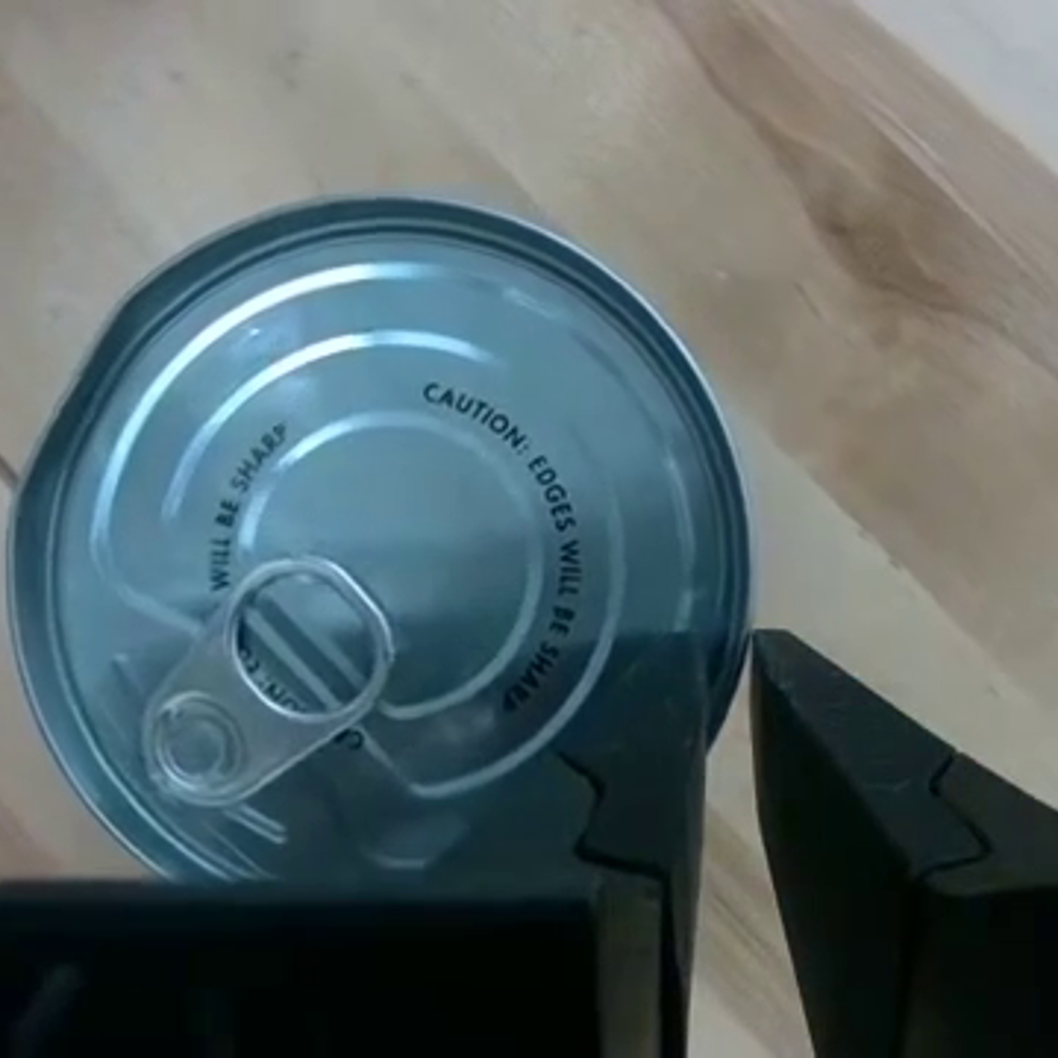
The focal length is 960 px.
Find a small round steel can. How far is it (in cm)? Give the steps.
Pixel: (380, 489)
Opposite edges: (24, 682), (701, 375)
Apparent span = sqrt((701 - 24)^2 + (682 - 375)^2) = 743 px
True span ≈ 9.9 cm
Depth = focal length * true span / apparent span = 960 * 9.9 / 743 = 12.8 cm
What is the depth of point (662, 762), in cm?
7.4
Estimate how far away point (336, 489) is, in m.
0.127
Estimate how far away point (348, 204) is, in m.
0.126
